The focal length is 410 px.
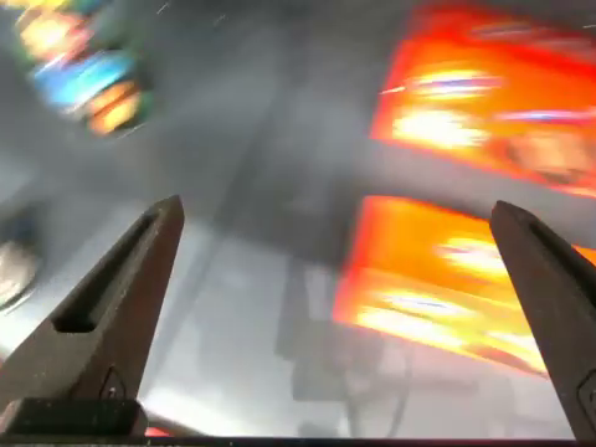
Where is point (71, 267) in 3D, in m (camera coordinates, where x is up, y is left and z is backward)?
(-0.033, 0.168, -0.307)

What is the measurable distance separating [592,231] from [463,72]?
177 mm

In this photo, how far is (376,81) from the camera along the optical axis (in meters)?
0.40

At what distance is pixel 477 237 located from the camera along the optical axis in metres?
0.21

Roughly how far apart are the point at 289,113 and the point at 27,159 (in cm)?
23.5

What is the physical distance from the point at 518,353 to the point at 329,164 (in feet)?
0.67

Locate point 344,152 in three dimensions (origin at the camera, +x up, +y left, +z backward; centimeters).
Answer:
(6.4, -4.2, -36.3)

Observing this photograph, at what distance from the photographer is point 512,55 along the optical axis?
0.973 ft

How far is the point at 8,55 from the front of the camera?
435 millimetres

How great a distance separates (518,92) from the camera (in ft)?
0.98

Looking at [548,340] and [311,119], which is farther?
[311,119]

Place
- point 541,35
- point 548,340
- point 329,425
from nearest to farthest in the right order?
point 548,340 < point 329,425 < point 541,35

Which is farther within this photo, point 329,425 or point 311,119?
point 311,119

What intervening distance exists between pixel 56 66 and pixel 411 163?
0.29 metres

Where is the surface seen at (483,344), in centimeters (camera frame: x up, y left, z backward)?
(-7.5, -11.6, -24.8)

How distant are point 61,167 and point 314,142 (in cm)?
22.2

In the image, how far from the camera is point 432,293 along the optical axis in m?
0.20

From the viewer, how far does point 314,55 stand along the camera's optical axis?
1.337 feet

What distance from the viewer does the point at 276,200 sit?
339 mm

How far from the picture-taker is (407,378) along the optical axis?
268mm

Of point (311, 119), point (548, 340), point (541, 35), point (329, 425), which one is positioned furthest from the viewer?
point (311, 119)

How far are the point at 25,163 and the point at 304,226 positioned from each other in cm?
25.2

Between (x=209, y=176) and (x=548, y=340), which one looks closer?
(x=548, y=340)
